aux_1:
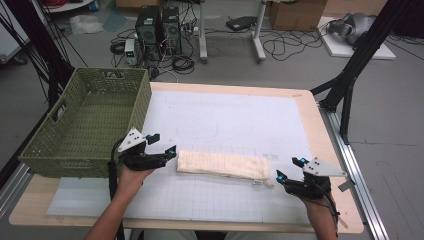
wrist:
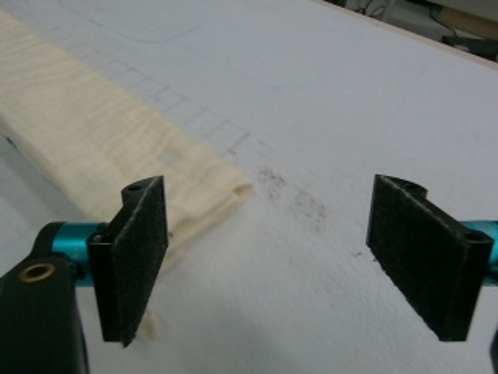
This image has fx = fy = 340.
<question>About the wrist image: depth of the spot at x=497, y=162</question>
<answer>Roughly 25.2 centimeters.</answer>
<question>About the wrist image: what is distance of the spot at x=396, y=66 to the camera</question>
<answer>Roughly 33.3 centimeters.</answer>
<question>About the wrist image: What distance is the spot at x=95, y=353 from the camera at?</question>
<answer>Roughly 13.3 centimeters.</answer>
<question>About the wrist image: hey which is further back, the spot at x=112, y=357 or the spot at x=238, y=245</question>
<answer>The spot at x=238, y=245.</answer>
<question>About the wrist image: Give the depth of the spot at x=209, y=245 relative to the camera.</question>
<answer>Roughly 17.4 centimeters.</answer>
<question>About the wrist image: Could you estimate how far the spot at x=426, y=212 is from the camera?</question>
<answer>Roughly 8.1 centimeters.</answer>
